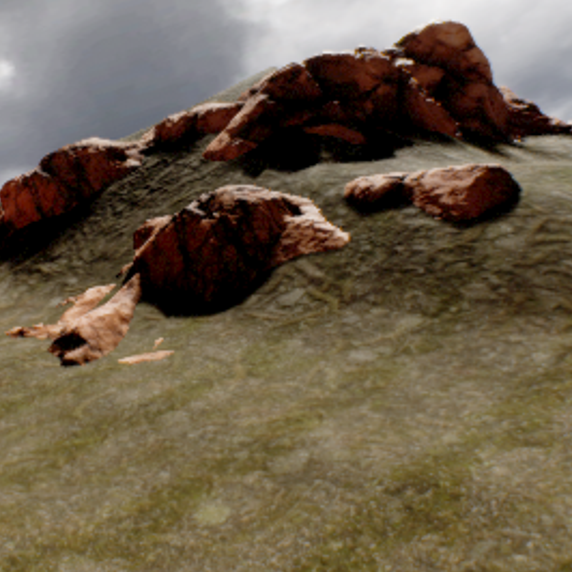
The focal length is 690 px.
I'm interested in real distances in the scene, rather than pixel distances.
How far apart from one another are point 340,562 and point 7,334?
15.6 metres

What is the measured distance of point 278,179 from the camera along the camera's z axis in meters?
26.6

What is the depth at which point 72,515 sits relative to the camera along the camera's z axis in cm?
1144

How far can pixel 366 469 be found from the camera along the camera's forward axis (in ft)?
39.6

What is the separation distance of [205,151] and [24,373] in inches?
627

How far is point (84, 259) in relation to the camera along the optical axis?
2789cm

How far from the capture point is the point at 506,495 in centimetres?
1099

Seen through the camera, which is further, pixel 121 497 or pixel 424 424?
pixel 424 424

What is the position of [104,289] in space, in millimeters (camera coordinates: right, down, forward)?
(-6585, 115, 24152)

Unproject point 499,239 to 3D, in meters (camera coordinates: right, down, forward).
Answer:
(5.52, -1.38, 20.02)

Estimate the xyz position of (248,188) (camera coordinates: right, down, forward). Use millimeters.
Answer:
(-1429, -3471, 24109)

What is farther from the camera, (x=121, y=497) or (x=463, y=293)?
(x=463, y=293)

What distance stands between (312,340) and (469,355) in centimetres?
371

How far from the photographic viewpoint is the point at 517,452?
12486 mm

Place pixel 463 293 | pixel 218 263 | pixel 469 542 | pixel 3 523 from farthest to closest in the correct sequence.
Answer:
pixel 218 263 > pixel 463 293 > pixel 3 523 > pixel 469 542

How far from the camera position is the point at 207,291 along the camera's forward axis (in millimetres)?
21688

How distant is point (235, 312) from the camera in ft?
67.0

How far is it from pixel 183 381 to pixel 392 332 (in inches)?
206

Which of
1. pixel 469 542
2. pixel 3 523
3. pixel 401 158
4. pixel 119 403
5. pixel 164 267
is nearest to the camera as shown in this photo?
pixel 469 542

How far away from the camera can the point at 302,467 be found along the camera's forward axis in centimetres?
1244

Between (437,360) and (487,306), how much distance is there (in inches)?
96.1

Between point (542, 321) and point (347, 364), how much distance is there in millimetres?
4416

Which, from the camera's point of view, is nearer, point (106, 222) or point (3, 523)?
point (3, 523)
